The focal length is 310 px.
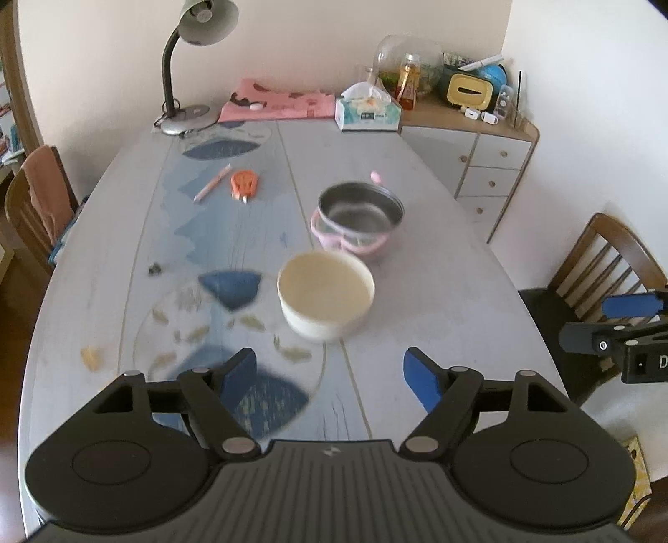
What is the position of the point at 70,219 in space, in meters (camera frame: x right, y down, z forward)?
(-0.974, -0.220, 0.853)

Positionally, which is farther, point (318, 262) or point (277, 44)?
point (277, 44)

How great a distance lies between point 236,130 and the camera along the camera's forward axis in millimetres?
745

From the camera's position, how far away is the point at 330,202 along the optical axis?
0.466 meters

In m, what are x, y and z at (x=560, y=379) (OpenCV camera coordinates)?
(0.338, 0.149, 0.350)

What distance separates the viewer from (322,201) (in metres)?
0.443

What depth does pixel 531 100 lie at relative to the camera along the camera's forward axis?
882 mm

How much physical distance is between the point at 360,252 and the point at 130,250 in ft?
1.252

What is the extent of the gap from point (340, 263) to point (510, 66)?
1.243 m

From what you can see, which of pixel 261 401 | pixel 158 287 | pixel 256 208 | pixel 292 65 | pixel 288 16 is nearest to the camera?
pixel 261 401

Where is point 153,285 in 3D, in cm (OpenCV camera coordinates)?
(-26.2, 1.1, 40.9)

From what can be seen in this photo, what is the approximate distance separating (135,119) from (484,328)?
1.212m

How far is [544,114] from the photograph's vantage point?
2.766 ft

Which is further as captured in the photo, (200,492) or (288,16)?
(288,16)

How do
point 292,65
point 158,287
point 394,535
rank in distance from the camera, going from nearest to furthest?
point 394,535 → point 158,287 → point 292,65

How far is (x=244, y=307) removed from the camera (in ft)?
1.317

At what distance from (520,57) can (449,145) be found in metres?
0.603

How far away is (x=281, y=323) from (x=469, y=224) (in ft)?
1.307

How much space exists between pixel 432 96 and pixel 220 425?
1.228 meters

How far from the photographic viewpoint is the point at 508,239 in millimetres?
1217

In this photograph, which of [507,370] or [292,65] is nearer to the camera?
[507,370]

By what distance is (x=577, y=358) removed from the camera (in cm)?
72.3

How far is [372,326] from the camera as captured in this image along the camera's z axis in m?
0.396
